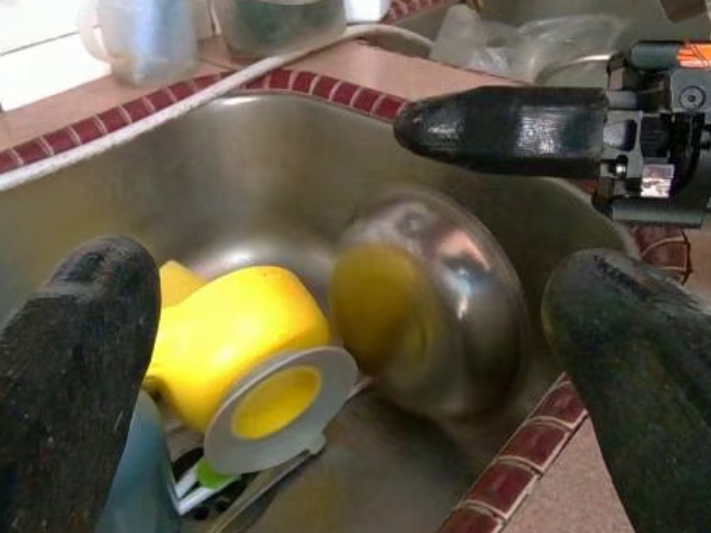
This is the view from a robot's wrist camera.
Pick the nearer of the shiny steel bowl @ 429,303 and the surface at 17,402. surface at 17,402
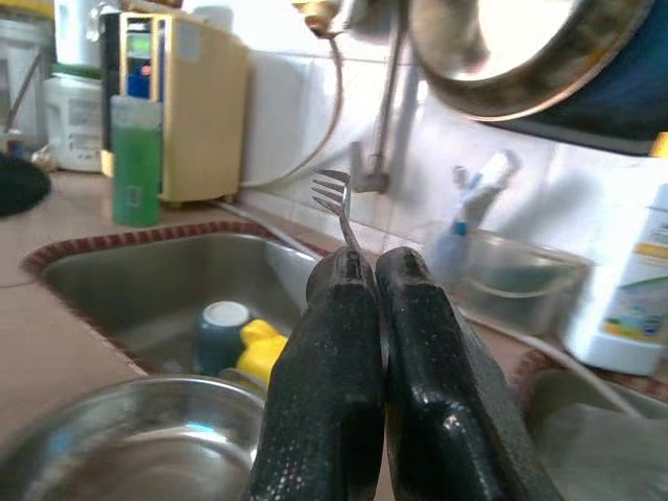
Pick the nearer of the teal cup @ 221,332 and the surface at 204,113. teal cup @ 221,332
